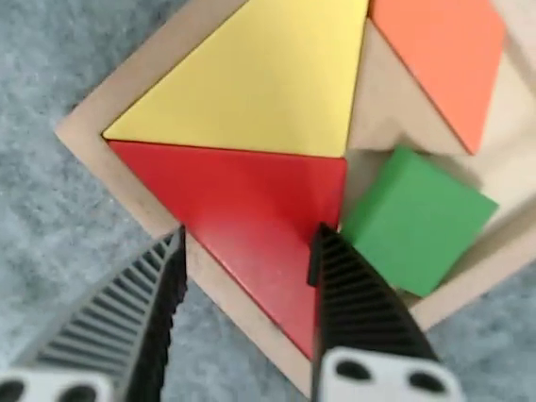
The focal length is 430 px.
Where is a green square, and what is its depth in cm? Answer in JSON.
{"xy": [418, 218], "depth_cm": 12.0}
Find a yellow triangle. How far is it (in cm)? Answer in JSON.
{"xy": [262, 81], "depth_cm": 11.3}
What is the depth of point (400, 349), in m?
0.080
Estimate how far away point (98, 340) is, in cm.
8.3
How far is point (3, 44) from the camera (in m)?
0.118
